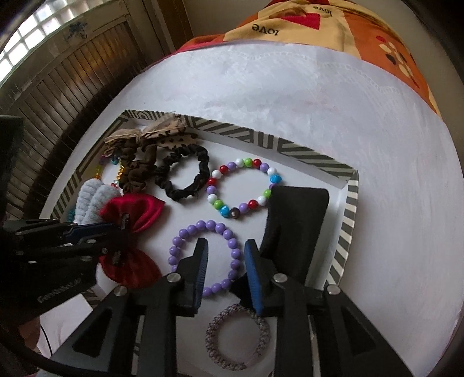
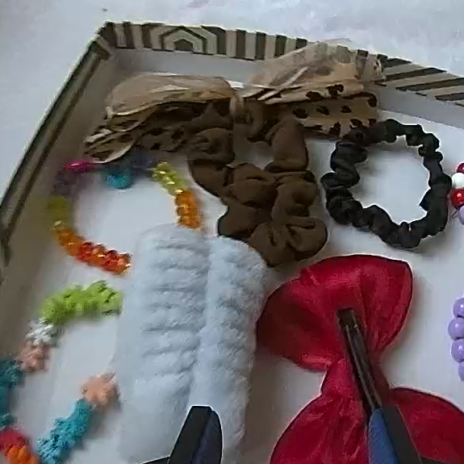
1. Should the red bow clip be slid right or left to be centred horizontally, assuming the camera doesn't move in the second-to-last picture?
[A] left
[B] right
[B]
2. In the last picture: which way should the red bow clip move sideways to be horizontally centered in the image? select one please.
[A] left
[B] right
[A]
